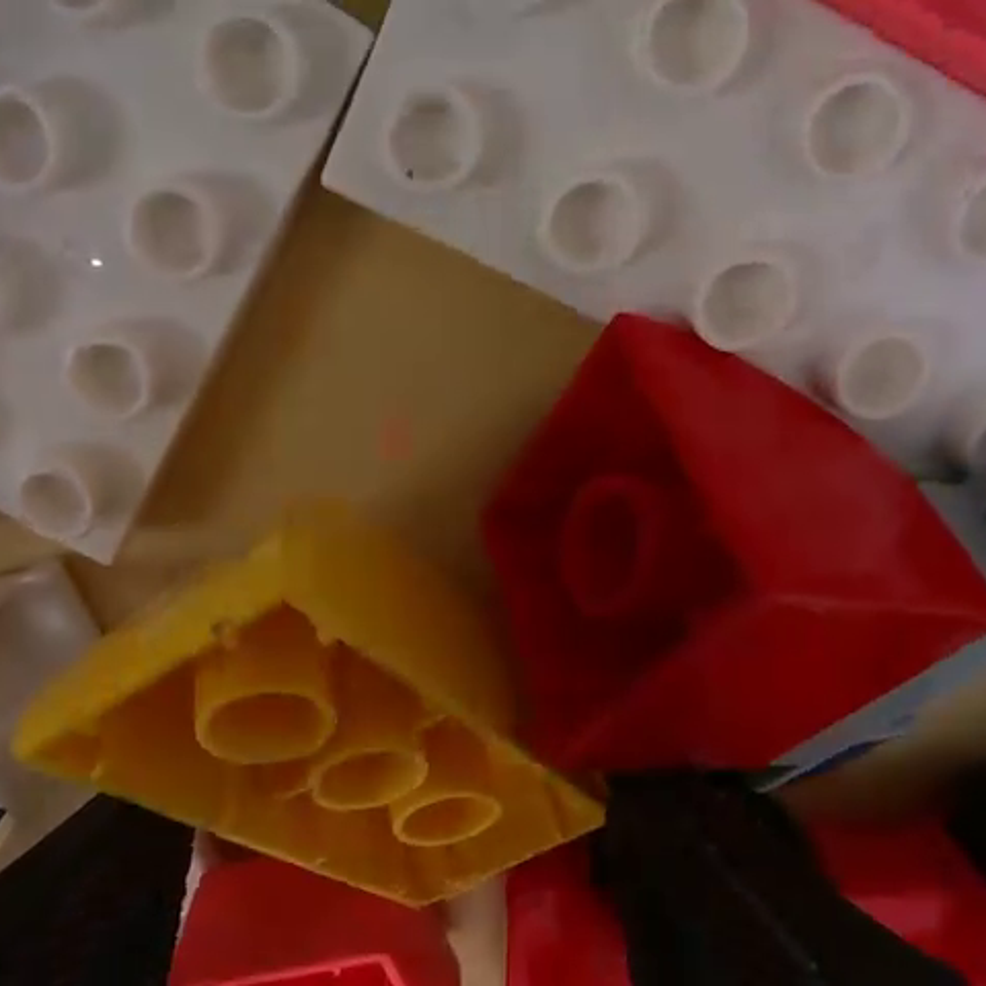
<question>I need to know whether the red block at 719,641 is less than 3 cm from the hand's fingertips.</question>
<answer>no</answer>
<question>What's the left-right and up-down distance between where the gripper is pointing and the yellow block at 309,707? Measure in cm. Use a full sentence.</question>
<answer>Depth aside, aligning with the yellow block at 309,707 needs a move of 0.9 cm left and 2.3 cm up.</answer>
